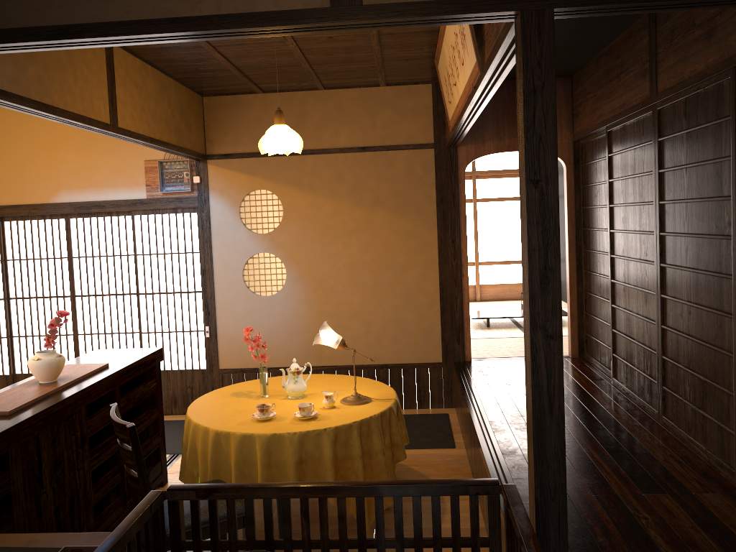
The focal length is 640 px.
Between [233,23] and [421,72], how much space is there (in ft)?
11.7

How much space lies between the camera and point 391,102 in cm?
589

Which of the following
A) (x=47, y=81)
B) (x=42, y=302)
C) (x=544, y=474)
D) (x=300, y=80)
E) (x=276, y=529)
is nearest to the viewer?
(x=544, y=474)

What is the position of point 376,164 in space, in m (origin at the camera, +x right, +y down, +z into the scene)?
(0.08, -0.87, 5.93)

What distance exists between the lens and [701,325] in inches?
136

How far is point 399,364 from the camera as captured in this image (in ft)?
19.8

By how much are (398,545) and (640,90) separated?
131 inches

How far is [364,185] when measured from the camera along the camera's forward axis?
19.5 ft

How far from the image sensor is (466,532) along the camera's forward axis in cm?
364

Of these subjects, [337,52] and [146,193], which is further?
[146,193]

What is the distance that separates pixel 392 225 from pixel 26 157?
3589 mm

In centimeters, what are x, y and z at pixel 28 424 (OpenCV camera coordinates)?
(-155, 76, 291)

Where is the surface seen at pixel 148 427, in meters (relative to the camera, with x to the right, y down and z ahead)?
(-1.53, 1.19, 4.45)

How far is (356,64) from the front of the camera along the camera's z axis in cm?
506

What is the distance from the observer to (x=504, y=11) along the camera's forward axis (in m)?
2.01

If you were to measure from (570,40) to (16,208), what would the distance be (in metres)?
5.22

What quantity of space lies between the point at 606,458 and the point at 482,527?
81cm

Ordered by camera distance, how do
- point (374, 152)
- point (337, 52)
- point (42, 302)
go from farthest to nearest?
point (42, 302), point (374, 152), point (337, 52)

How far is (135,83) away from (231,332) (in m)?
2.56

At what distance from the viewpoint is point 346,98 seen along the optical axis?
5914 mm

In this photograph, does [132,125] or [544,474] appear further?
[132,125]

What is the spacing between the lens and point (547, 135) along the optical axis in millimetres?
2025

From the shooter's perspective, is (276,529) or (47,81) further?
(276,529)
